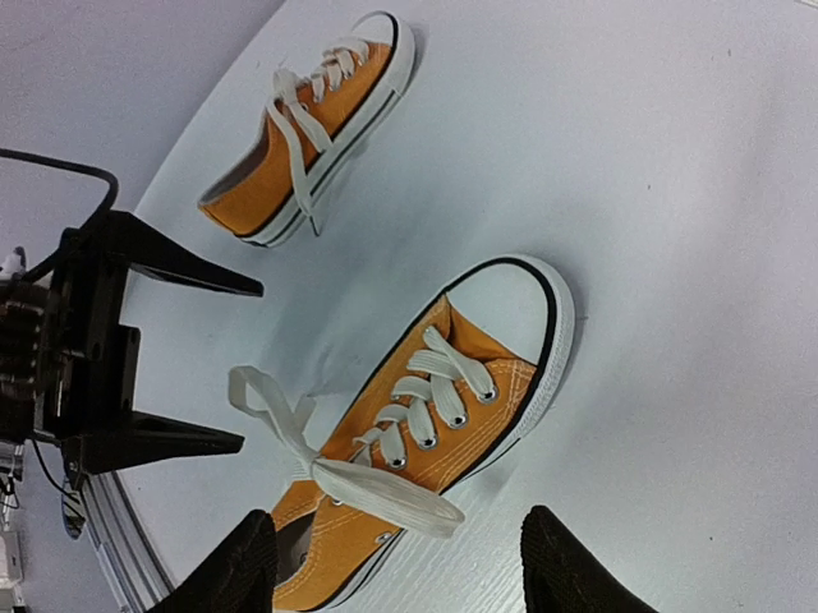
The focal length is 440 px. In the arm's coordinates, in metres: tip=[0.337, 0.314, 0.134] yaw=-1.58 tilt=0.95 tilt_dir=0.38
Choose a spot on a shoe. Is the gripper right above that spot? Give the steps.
Shoe: pixel (320, 115)
Going straight down, the gripper lands at: (531, 495)
Offset right in the picture ≈ -0.124 m
Offset up in the picture ≈ 0.282 m
Picture right, in the arm's axes = (cos(yaw), sin(yaw)) = (cos(-1.58), sin(-1.58)) = (-0.009, -1.000)
Picture up, in the arm's axes = (-sin(yaw), cos(yaw)) = (1.000, -0.009)
Move = offset right · picture right + offset up · picture up = -0.124 · (-0.009, -1.000) + 0.282 · (1.000, -0.009) = (0.283, 0.121) m
Goal = tip + move = (0.337, 0.314) + (0.283, 0.121) = (0.620, 0.435) m
Distance to move = √(0.283² + 0.121²) = 0.308 m
Lined up (within 0.02 m)? 0.308 ≥ 0.02, so no
